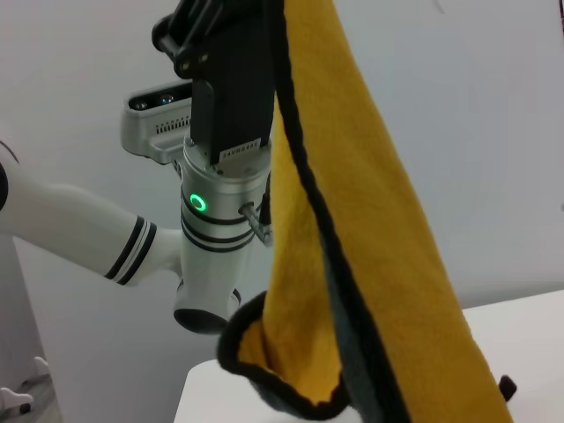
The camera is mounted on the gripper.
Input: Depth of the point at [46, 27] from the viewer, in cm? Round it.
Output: Approximately 69 centimeters
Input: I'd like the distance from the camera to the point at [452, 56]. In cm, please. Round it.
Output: Approximately 72 centimeters
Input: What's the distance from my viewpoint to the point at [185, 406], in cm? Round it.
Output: Approximately 62 centimeters
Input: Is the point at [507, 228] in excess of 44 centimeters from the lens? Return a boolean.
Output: True
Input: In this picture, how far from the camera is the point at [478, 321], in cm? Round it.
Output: Approximately 71 centimeters
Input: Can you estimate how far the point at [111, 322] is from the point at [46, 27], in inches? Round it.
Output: Approximately 16 inches
